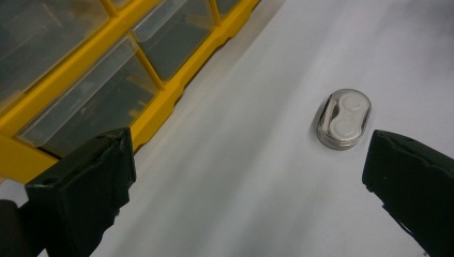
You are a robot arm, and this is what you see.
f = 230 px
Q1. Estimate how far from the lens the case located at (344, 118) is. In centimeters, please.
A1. About 22.0 centimeters.

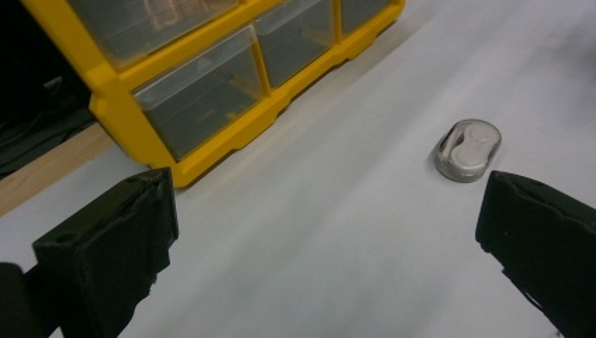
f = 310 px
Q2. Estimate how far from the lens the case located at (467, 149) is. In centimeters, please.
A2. About 25.5 centimeters.

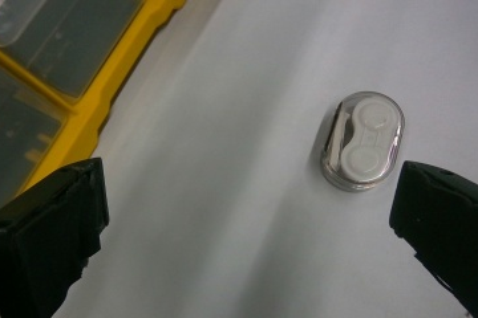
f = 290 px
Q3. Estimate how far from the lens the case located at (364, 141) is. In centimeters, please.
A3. About 17.3 centimeters.

